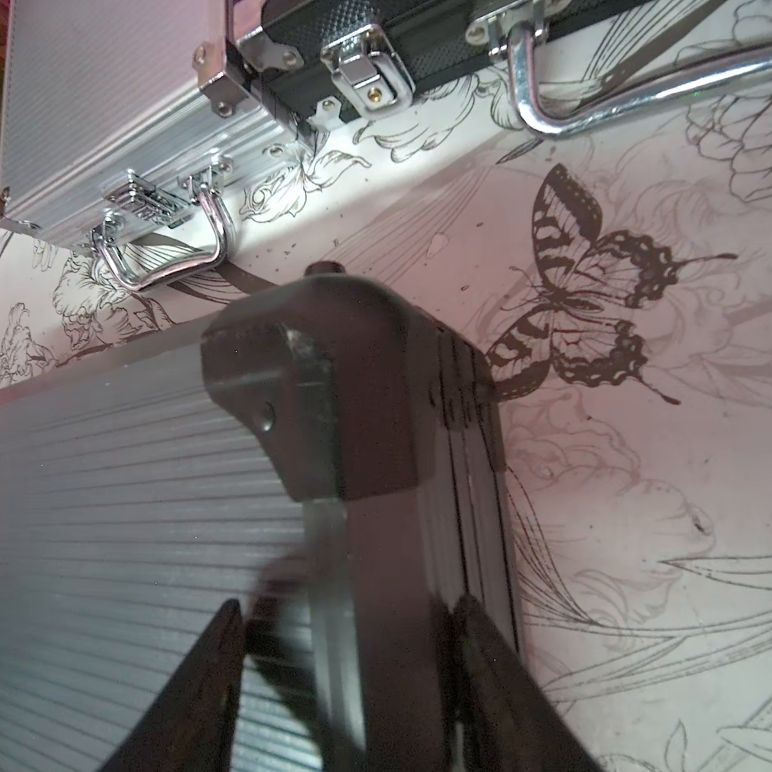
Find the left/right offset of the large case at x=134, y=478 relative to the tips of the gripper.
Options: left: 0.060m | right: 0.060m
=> left: 0.060m
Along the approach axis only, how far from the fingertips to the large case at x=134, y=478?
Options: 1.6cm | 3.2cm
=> 3.2cm
